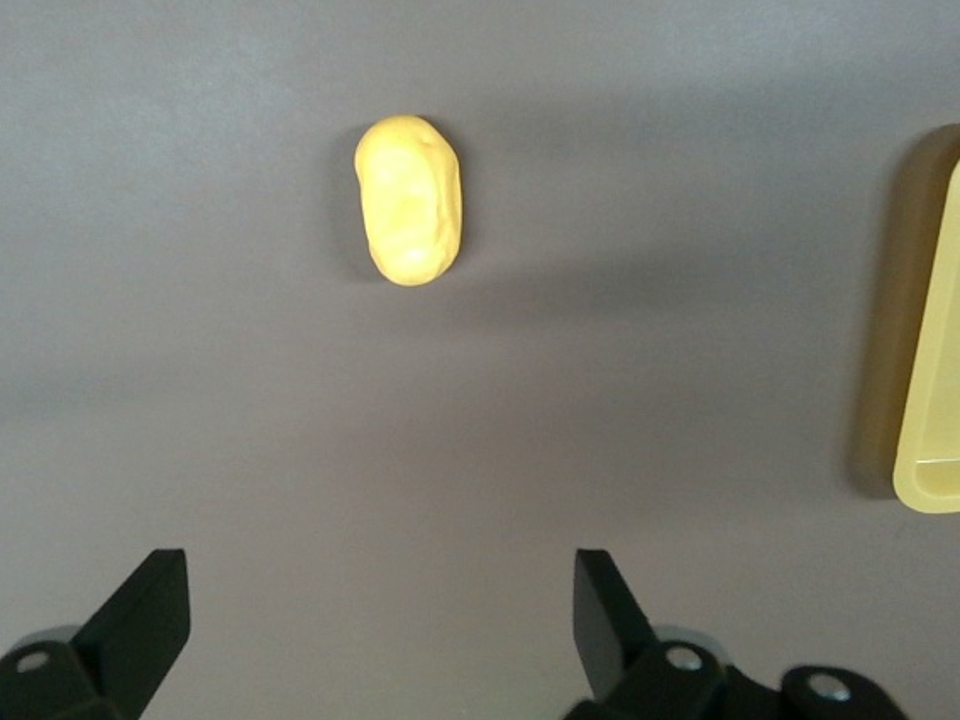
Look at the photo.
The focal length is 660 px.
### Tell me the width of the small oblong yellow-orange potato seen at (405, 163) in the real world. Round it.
Best guess: 5 cm.

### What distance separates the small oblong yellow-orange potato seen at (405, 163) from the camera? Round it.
Approximately 34 cm.

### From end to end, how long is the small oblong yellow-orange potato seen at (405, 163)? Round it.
I'd put the small oblong yellow-orange potato seen at (405, 163) at 9 cm.

